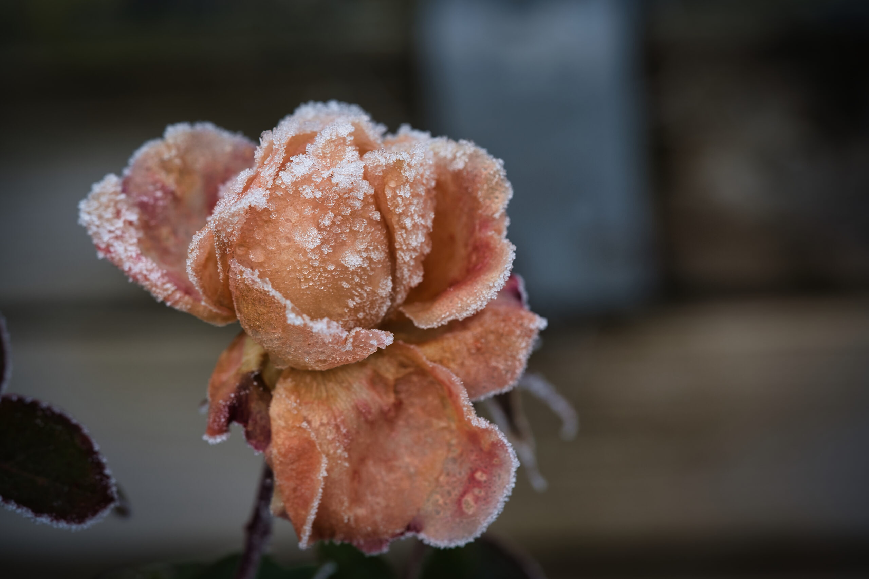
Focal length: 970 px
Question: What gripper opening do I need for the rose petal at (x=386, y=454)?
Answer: 0.034 meters

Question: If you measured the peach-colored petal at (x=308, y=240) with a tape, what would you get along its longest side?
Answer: 0.034 meters

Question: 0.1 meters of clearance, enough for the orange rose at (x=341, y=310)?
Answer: Yes

